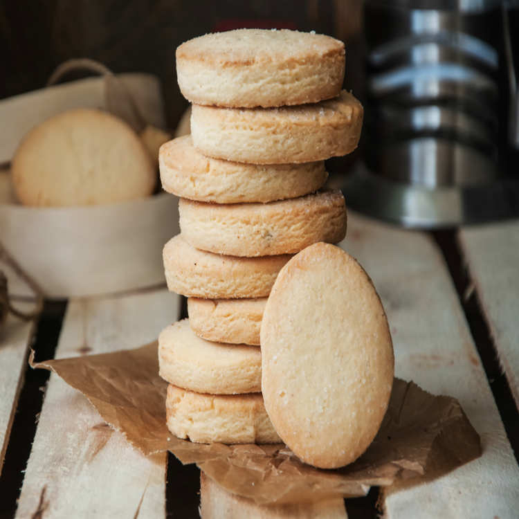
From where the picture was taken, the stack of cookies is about 455 mm away.
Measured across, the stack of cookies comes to 64 mm.
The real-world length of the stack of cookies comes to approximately 145 mm.
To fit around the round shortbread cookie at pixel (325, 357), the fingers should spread 43 mm.
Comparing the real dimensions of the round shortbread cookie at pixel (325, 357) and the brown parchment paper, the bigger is the brown parchment paper.
